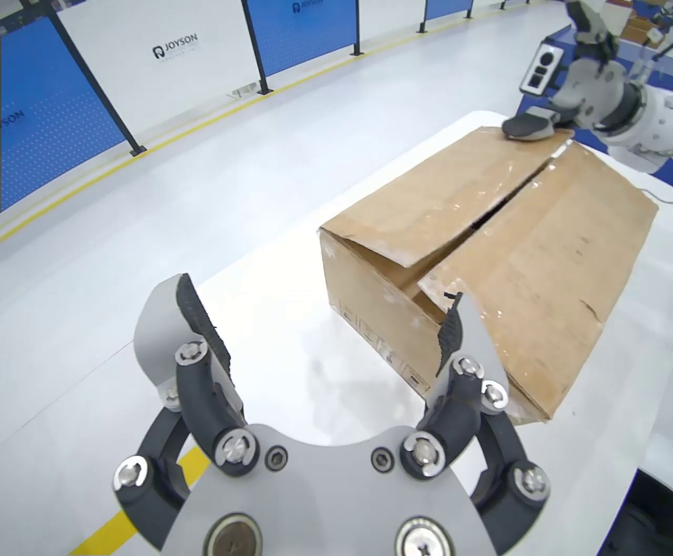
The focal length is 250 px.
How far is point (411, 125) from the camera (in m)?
1.914
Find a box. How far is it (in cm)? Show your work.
Location: (543, 240)
Edges: (393, 180), (593, 345)
Size in the image = √((593 - 393)² + (345 - 180)²) = 259 px
Real size ≈ 23.8 cm
Distance from the camera = focal length · real size / size in the image = 250 · 23.8 / 259 = 23.0 cm
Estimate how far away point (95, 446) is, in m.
0.889
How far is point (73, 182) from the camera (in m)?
1.936
